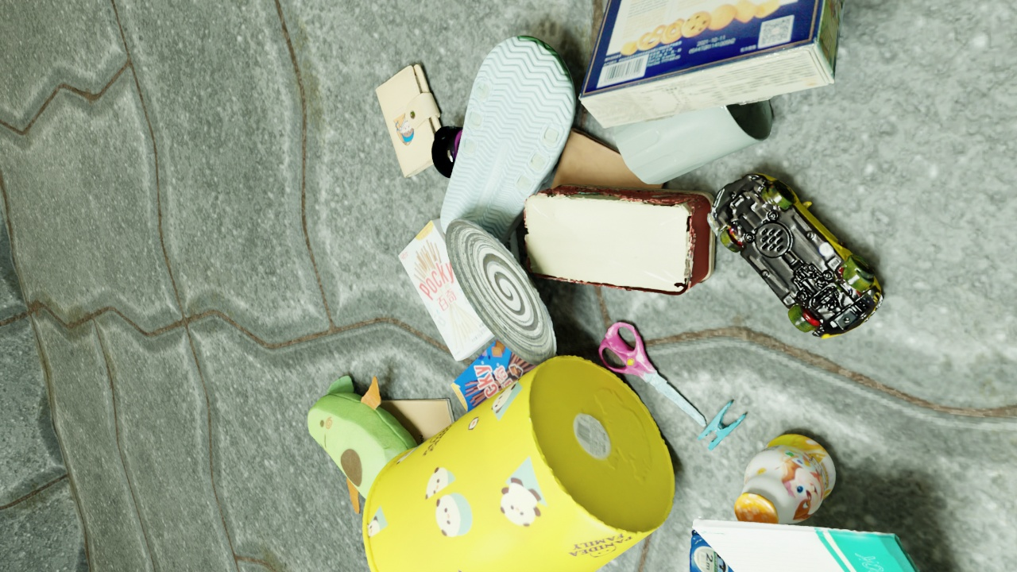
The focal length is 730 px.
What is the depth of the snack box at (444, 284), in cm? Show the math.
Endpoints: (418, 232), (476, 353)
Actual span ≈ 16.2 cm
Span in the image = √((476 - 418)² + (353 - 232)²) = 134 px
Distance from the camera = focal length · actual span / span in the image = 730 · 16.2 / 134 = 88.3 cm
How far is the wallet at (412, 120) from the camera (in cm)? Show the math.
Endpoints: (397, 72), (429, 167)
Actual span ≈ 12.0 cm
Span in the image = √((429 - 397)² + (167 - 72)²) = 100 px
Distance from the camera = focal length · actual span / span in the image = 730 · 12.0 / 100 = 87.6 cm
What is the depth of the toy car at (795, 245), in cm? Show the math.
Endpoints: (723, 186), (861, 324)
Actual span ≈ 15.8 cm
Span in the image = √((861 - 723)² + (324 - 186)²) = 195 px
Distance from the camera = focal length · actual span / span in the image = 730 · 15.8 / 195 = 59.1 cm
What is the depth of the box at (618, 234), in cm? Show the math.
Endpoints: (523, 237), (714, 246)
Actual span ≈ 17.6 cm
Span in the image = √((714 - 523)² + (246 - 237)²) = 191 px
Distance from the camera = focal length · actual span / span in the image = 730 · 17.6 / 191 = 67.3 cm
